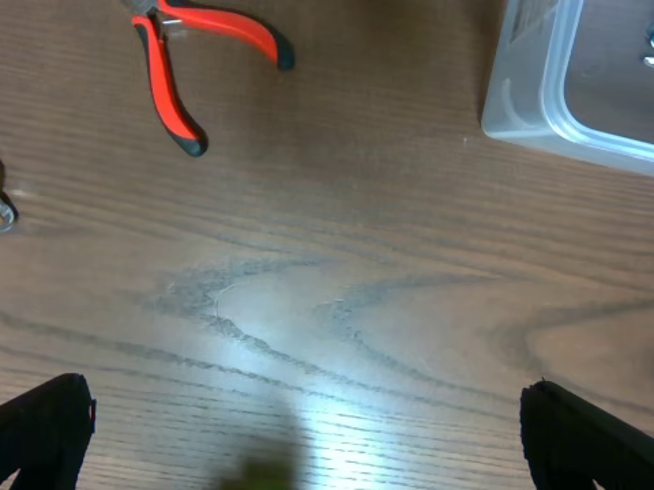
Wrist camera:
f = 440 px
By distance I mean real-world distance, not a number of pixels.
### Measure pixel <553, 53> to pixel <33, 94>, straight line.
26.8 cm or so.

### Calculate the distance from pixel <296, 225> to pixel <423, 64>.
Looks like 11.9 cm.

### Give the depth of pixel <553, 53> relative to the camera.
That's 17.2 cm.

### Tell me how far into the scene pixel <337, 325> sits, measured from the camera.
It's roughly 27.6 cm from the lens.

